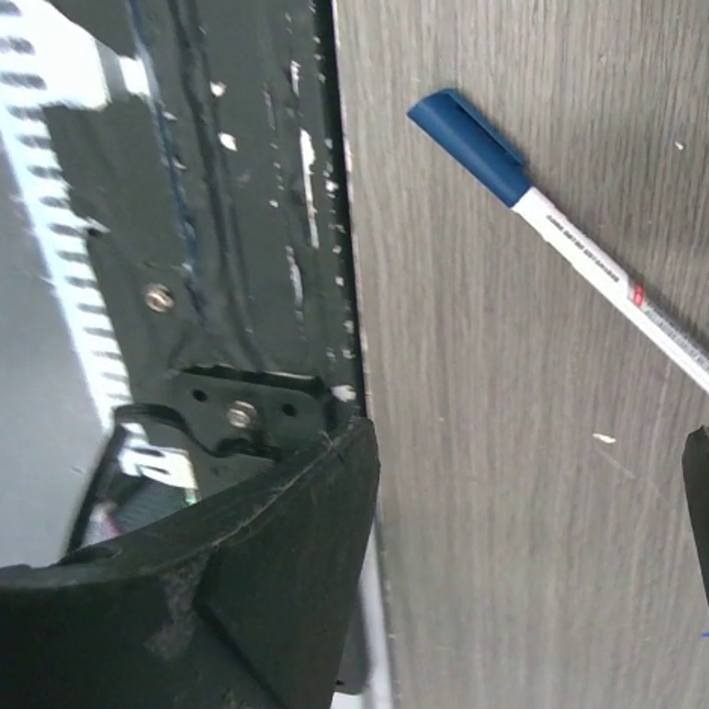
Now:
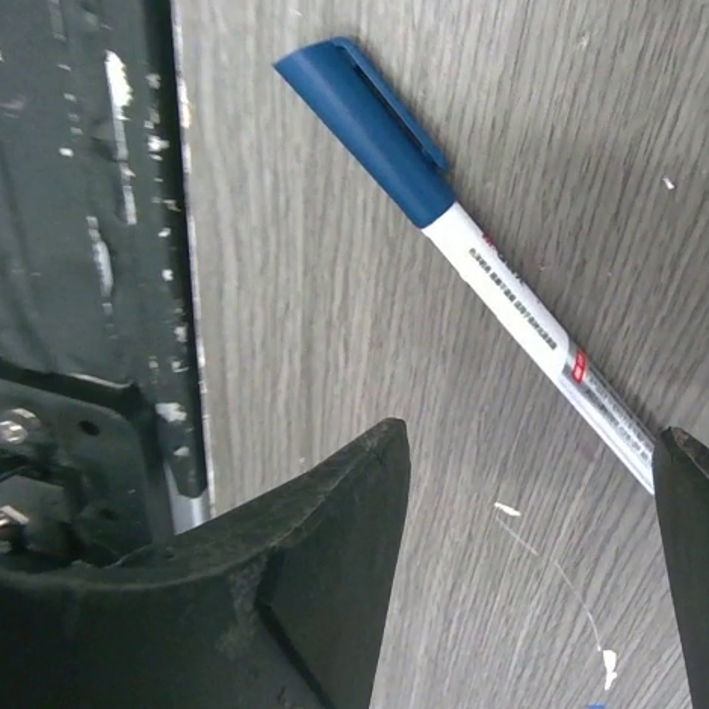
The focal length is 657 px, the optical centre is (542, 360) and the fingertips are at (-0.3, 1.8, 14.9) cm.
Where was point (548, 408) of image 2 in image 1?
[623, 340]
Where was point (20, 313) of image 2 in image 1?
[241, 329]
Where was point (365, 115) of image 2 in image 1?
[467, 134]
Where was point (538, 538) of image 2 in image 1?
[633, 462]
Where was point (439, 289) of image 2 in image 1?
[529, 256]
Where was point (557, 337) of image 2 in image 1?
[618, 274]
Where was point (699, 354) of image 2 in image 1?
out of view
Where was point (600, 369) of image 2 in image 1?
[657, 299]
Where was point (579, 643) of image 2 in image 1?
[684, 564]
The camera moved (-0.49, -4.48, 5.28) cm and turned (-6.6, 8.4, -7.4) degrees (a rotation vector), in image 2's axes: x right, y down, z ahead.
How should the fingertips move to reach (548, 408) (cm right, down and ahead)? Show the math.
Same point in image 1: (623, 340)
Lens distortion: small
Without the rotation = (623, 340) rotated by (6.6, -8.4, 7.4) degrees = (534, 269)
Shift in y = 269 - 408 = -139 px
Pixels from centre = 269 - 360 = -91 px
Depth = (focal length × move down - pixels from centre × move ahead) / shift = (657 × (-4.48) - (-91) × 5.28) / (-139) = (-2943.36 - (-480.48)) / (-139) = -2462.88 / (-139) = 17.7 cm
Right of the camera = (x - centre x) × depth / focal length = (548 - 542) × 17.7 / 657 = 0.2 cm
Down from the camera = (y - centre y) × depth / focal length = (408 - 360) × 17.7 / 657 = 1.3 cm
Offset = (right, down, depth) - fingertips = (0.2, 1.3, 17.7) - (-0.3, 1.8, 14.9) = (0.5, -0.5, 2.8) cm
Would the fingertips close on that exact spot? no
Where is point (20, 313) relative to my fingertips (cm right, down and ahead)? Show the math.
Same point in image 1: (241, 329)
Lens distortion: small
Without the rotation = (241, 329) rotated by (6.6, -8.4, 7.4) degrees = (122, 197)
Shift in y = 197 - 313 = -116 px
Pixels from centre = 197 - 360 = -163 px
Depth = (focal length × move down - pixels from centre × move ahead) / shift = (657 × (-4.48) - (-163) × 5.28) / (-116) = (-2943.36 - (-860.64)) / (-116) = -2082.72 / (-116) = 18.0 cm
Right of the camera ≈ -14.6 cm
Down from the camera ≈ -1.3 cm
Offset = (right, down, depth) - fingertips = (-14.6, -1.3, 18.0) - (-0.3, 1.8, 14.9) = (-14.3, -3.1, 3.1) cm
Would the fingertips close on that exact spot? no
